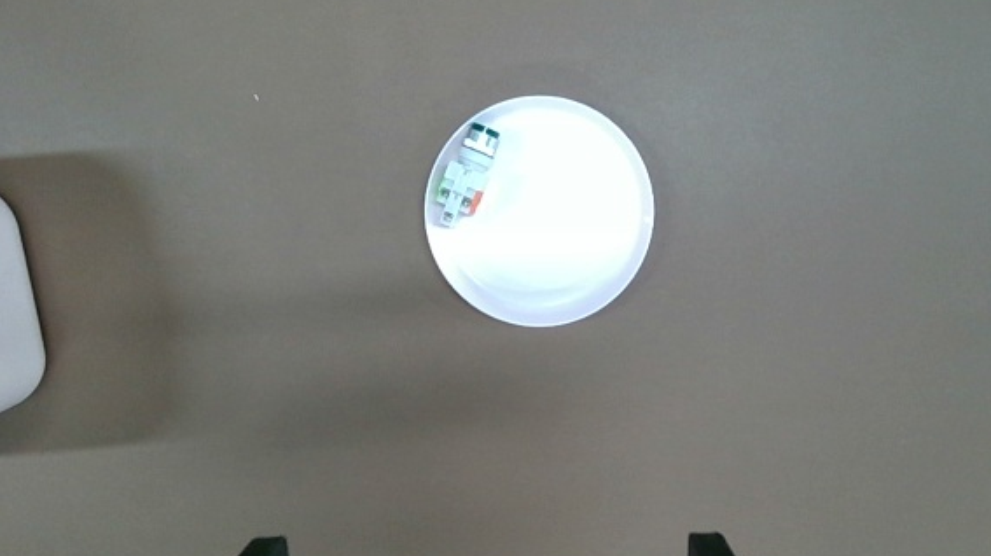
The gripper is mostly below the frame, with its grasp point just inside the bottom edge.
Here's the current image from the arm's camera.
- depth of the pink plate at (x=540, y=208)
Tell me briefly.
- Somewhere near 56.0 cm.
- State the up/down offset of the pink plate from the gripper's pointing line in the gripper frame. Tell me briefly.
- About 9.0 cm up.
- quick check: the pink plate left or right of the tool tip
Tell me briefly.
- Pretty sure it's right.
